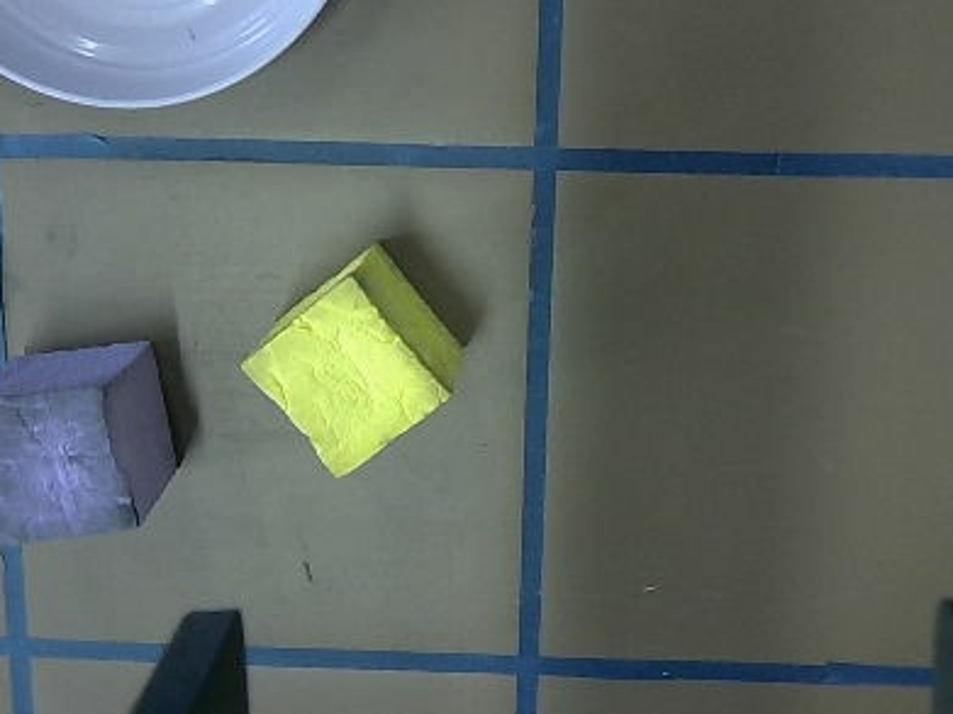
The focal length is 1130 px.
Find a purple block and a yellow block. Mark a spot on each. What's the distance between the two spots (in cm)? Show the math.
Purple block: pixel (74, 420), depth: about 44.5 cm
Yellow block: pixel (359, 359), depth: about 43.6 cm
Gap across the image: about 11.7 cm
Depth gap = 44.5 - 43.6 = 0.9 cm
Straight-line distance = sqrt(gap across the image^2 + depth gap^2) = sqrt(11.7^2 + 0.9^2) = 11.7 cm
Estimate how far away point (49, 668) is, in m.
0.53
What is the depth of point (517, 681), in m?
0.53
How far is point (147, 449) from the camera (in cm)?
47.7
